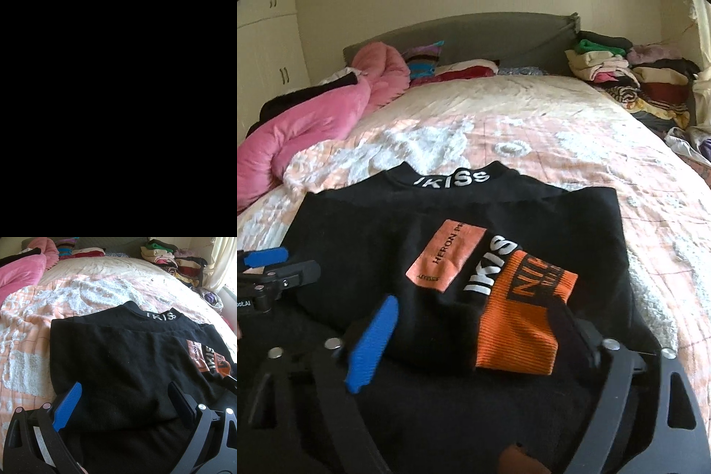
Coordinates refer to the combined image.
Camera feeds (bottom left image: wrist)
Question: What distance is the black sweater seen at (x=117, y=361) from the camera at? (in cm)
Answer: Roughly 12.9cm.

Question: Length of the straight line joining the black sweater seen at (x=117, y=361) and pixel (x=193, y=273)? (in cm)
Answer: Just about 190.1cm.

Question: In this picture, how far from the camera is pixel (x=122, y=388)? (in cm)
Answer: 11.0cm from the camera.

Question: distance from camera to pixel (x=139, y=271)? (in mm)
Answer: The camera is 598mm from pixel (x=139, y=271).

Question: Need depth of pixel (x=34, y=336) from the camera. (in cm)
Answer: 15.7cm, roughly.

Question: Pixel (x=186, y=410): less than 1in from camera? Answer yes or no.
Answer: no

